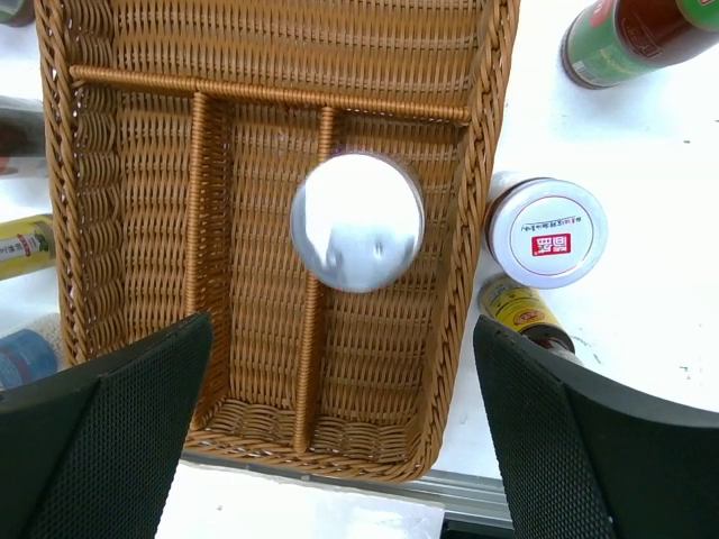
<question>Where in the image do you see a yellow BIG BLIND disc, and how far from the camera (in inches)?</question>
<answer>Not in view.</answer>
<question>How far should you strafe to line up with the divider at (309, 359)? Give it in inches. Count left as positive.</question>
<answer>1.2</answer>
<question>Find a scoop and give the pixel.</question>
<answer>No scoop visible.</answer>
